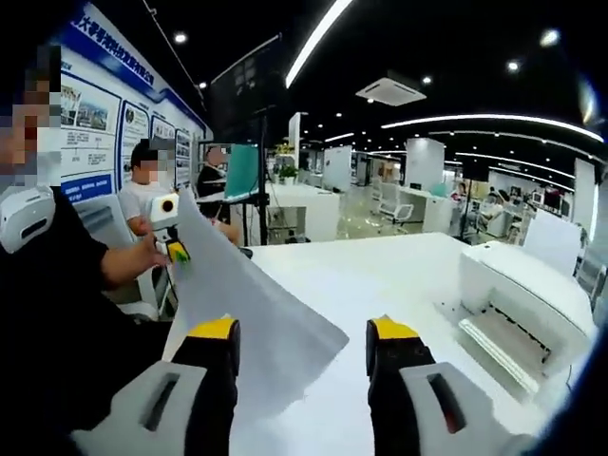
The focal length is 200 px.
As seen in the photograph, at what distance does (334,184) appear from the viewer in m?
2.795

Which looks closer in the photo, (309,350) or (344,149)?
(309,350)

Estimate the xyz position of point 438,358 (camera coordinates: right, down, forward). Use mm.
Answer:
(235, 222, 234)

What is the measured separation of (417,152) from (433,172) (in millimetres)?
811

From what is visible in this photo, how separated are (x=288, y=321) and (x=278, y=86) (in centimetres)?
77.6

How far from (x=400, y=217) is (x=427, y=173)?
10.140 ft

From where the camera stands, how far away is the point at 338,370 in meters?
0.246

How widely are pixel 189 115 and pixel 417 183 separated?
609.3 cm

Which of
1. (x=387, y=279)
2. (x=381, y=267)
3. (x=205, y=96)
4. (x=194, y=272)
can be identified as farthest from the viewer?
(x=205, y=96)

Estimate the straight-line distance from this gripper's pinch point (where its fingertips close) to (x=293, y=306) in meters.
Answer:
0.021

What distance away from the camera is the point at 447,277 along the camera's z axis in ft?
1.620

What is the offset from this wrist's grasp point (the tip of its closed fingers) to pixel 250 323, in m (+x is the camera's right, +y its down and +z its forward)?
(-0.059, 0.029, 0.037)

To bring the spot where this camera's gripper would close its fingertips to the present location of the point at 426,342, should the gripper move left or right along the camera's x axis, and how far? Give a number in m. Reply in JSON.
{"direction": "right", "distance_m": 0.218}

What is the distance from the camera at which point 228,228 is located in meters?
1.648

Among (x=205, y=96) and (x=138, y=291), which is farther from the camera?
(x=205, y=96)

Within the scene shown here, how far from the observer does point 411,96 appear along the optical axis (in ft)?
7.817

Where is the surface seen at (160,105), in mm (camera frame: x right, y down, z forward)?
(-2040, -1785, 1877)

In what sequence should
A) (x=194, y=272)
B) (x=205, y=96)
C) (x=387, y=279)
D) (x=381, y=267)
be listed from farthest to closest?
(x=205, y=96), (x=381, y=267), (x=387, y=279), (x=194, y=272)

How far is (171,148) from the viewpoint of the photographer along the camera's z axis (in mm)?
2611

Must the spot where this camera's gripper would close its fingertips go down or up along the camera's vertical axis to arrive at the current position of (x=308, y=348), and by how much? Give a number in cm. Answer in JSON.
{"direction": "down", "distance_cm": 3.0}

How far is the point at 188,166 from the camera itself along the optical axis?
12.062ft

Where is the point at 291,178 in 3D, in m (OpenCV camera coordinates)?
(-0.201, -0.891, 3.292)

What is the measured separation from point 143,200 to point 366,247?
51.71 inches

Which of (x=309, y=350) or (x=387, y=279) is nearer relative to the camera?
(x=309, y=350)

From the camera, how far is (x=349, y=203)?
16.661 ft

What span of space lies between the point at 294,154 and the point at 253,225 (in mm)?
2019

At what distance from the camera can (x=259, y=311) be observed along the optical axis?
0.155m
